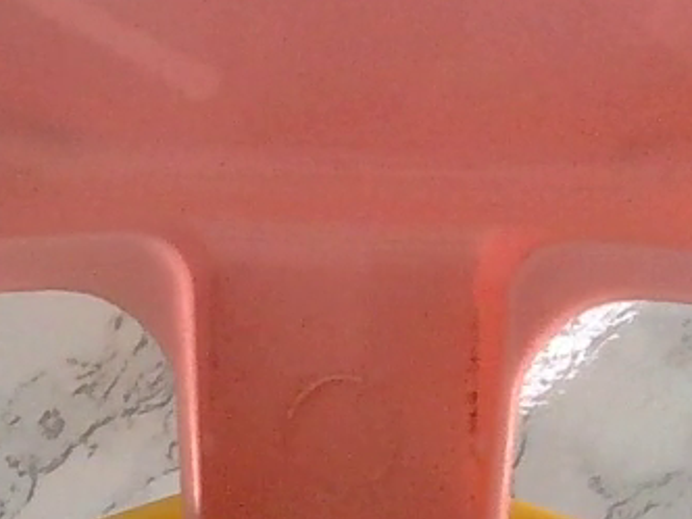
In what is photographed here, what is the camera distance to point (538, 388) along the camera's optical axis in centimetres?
12.5

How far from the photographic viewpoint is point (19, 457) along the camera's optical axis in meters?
0.132

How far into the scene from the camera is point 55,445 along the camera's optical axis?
13.1 cm

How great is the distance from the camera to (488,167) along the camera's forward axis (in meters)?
0.092

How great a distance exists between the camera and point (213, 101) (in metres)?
0.091

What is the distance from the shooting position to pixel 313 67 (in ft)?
0.299

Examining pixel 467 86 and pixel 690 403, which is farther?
pixel 690 403

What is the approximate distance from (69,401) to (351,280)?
81mm

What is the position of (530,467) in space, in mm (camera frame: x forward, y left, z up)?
(131, -30, -34)

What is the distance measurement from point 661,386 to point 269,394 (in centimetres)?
8.1

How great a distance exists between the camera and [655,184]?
0.086 metres

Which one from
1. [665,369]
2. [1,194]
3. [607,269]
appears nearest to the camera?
[607,269]

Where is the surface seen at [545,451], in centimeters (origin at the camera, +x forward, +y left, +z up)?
(13.0, -3.2, -3.1)

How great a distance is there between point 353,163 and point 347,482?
0.038 metres

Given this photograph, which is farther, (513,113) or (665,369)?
(665,369)

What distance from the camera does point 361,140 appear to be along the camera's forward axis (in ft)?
0.301

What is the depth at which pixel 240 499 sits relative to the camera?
0.218 ft

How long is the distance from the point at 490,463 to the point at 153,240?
0.032 metres

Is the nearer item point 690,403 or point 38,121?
point 38,121

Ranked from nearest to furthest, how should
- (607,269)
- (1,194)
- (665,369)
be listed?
(607,269) < (1,194) < (665,369)

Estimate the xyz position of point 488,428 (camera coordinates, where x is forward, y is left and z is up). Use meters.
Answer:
(0.065, -0.011, -0.013)

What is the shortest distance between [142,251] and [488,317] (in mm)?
27
